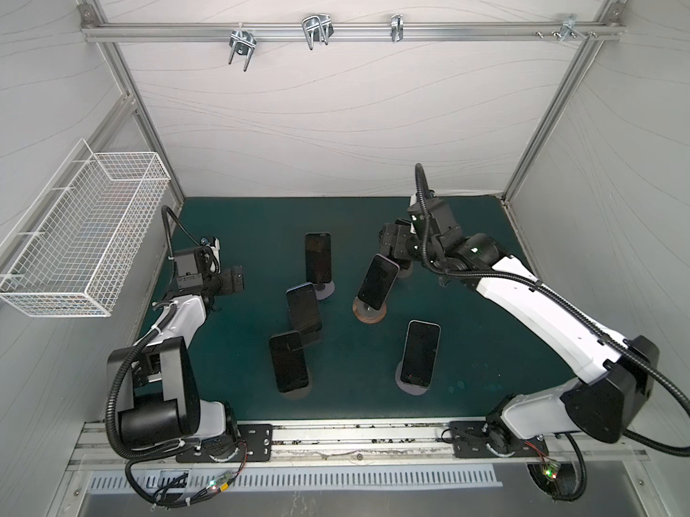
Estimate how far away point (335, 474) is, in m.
0.72
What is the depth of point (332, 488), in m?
0.70
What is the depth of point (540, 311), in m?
0.47
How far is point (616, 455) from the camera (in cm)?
74.5
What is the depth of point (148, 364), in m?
0.47
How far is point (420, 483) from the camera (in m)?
0.71
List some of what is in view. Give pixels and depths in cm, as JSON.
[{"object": "black phone", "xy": [286, 351], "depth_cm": 75.0}, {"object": "white wire basket", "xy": [78, 246], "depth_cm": 70.4}, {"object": "wood ring phone stand", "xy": [365, 314], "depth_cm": 95.0}, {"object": "grey stand", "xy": [295, 395], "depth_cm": 80.7}, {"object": "black phone", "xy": [303, 304], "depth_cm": 82.2}, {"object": "white slotted cable duct", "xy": [173, 485], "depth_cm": 72.3}]
